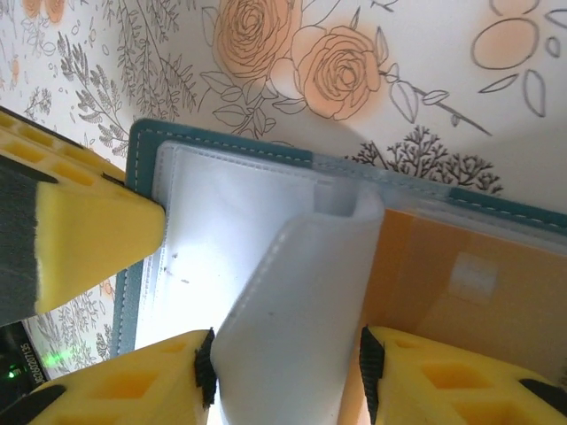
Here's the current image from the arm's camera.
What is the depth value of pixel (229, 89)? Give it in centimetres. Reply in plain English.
It's roughly 13.1 cm from the lens.
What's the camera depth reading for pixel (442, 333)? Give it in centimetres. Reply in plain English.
Depth: 8.9 cm.
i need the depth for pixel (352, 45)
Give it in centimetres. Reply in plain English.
Close to 10.0 cm.
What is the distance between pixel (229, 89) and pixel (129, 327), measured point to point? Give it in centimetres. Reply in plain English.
Close to 9.6 cm.
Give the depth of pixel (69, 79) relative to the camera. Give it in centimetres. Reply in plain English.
Maybe 21.3 cm.
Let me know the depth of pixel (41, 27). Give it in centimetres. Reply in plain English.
I'd estimate 23.1 cm.
